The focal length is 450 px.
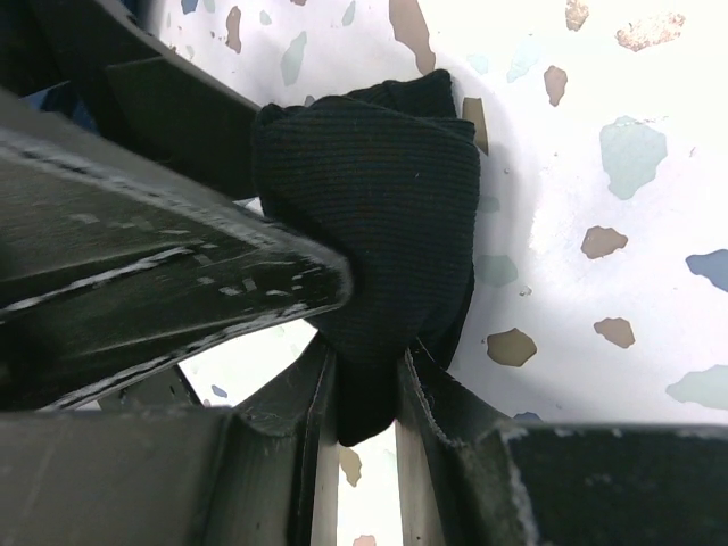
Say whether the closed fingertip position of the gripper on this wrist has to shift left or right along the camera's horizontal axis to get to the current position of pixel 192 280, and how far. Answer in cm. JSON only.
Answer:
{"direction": "left", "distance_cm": 3.6}

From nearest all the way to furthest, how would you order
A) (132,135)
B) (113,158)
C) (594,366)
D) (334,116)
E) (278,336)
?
(113,158) < (334,116) < (594,366) < (132,135) < (278,336)

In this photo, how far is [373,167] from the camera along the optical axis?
10.7cm

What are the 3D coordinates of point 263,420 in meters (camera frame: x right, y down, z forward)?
(-0.018, 0.023, 0.072)

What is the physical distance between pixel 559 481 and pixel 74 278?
9.2 centimetres

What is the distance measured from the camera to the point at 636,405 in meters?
0.120

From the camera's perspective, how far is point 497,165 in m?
0.133

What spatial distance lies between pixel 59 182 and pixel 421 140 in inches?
3.00

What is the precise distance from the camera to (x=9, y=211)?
0.079m

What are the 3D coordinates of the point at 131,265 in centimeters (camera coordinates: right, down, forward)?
(-4.8, -0.3, 8.9)

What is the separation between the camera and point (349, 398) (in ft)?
0.392

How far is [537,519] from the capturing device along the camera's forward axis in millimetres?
30

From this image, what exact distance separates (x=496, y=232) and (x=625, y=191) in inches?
1.44

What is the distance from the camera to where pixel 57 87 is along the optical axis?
13.4cm

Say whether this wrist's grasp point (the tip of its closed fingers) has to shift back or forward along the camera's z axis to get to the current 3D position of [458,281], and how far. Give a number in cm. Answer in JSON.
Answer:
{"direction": "back", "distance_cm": 2.6}

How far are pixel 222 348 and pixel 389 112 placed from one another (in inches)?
7.23

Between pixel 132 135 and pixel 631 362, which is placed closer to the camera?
pixel 631 362

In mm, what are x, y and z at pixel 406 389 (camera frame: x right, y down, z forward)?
(7, 23, 96)

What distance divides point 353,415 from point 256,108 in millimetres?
105

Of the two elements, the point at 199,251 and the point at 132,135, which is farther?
the point at 132,135

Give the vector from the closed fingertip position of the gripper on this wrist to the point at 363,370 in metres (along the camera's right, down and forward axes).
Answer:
(-0.001, 0.006, -0.032)

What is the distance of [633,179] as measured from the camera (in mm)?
112

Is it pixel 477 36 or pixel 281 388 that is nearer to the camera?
pixel 281 388

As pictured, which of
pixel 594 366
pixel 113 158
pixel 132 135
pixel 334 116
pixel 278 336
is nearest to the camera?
pixel 113 158

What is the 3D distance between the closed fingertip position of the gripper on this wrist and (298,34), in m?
0.121

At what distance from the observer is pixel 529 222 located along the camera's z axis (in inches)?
5.13

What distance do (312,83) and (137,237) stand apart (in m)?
0.114
